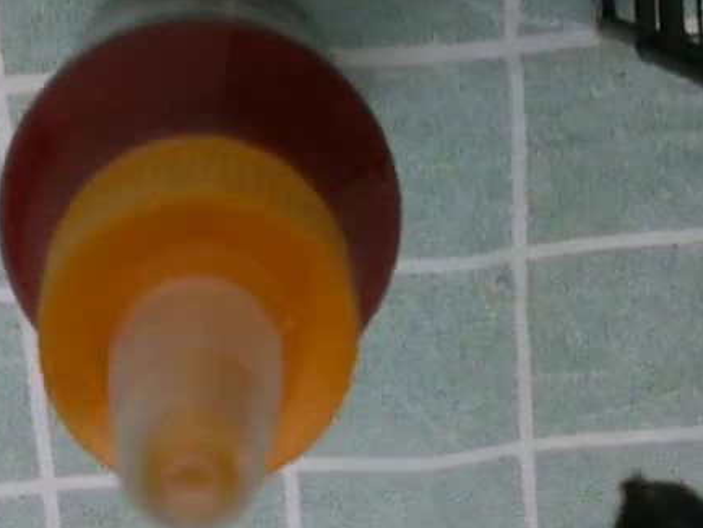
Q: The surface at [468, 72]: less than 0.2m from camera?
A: no
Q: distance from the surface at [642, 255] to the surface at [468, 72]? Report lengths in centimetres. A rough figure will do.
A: 5cm
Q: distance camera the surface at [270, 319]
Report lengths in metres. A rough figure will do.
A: 0.13m
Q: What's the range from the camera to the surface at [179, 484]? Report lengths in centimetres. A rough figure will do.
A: 12cm
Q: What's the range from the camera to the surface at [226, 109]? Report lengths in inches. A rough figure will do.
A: 7in
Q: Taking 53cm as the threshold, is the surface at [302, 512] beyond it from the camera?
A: no
